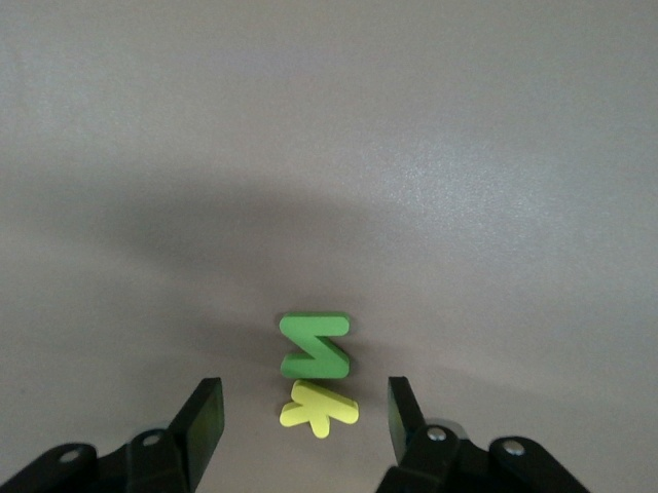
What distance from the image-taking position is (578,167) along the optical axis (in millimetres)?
180

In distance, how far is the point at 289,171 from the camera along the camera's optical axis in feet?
0.596

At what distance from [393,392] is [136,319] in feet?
0.417

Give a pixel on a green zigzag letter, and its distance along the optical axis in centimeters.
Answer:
(316, 344), 18.3 centimeters

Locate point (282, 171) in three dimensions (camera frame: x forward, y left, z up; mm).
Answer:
(182, 22, 35)

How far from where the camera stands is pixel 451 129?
0.586 feet

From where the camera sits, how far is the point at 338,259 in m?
0.186

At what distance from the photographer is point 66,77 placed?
0.586 feet

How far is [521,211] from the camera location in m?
0.182

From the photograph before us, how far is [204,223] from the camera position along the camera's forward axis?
18.5cm

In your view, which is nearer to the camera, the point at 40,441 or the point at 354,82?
the point at 354,82

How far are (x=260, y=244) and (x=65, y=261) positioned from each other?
0.308 feet

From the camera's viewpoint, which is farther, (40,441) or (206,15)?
(40,441)

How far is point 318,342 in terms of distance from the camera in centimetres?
18.3

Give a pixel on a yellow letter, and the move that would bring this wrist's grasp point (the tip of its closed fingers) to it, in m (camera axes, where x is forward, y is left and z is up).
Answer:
(320, 407), offset (0.022, -0.006, -0.015)

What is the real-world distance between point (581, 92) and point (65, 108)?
23.3cm

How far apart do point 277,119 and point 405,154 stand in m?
0.060

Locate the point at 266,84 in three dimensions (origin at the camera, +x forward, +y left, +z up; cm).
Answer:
(17.8, 2.9, 7.3)
